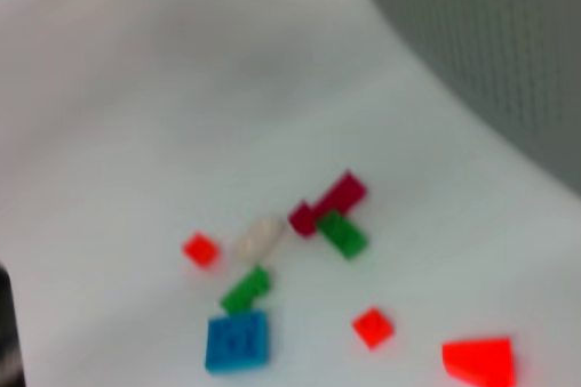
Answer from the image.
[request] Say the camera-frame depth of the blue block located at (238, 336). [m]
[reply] 0.380
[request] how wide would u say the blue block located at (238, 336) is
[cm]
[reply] 3.4
